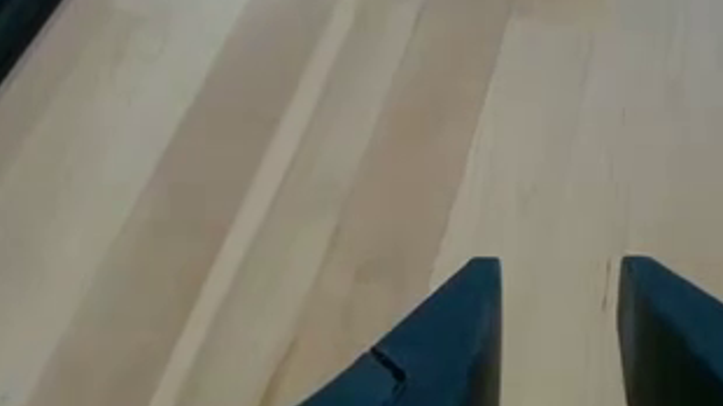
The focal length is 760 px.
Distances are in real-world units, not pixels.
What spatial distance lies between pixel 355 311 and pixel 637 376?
238 mm

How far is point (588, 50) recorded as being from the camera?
38.0 cm

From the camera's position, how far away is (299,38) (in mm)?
403

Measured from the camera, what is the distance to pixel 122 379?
0.32 meters

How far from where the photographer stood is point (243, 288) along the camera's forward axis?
0.33 m

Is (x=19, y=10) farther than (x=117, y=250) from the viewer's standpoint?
Yes

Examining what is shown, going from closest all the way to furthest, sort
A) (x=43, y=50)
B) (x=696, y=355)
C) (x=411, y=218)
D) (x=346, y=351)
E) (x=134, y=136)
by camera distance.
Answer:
1. (x=696, y=355)
2. (x=346, y=351)
3. (x=411, y=218)
4. (x=134, y=136)
5. (x=43, y=50)

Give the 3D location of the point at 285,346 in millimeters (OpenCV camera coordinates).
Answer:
(-29, 58, 318)

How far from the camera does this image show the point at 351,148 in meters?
0.36

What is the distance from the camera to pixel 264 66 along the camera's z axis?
39.6 centimetres

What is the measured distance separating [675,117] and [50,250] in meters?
0.29

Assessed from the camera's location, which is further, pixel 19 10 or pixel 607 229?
pixel 19 10

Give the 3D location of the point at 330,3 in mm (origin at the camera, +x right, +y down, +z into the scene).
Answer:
(-16, -109, 414)

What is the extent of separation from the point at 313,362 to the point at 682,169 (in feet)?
0.62

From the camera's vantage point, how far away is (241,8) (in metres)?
0.42

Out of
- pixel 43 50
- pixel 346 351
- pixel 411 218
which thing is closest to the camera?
pixel 346 351

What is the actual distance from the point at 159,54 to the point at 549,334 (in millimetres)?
245

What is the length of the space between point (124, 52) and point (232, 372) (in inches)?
7.39

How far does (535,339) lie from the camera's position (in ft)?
1.00

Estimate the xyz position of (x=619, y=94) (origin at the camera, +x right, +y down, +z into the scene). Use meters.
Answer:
(0.129, -0.054, 0.363)

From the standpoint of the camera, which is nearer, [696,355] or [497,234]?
[696,355]

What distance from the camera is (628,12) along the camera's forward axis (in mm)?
389

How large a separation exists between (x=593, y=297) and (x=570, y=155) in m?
0.07
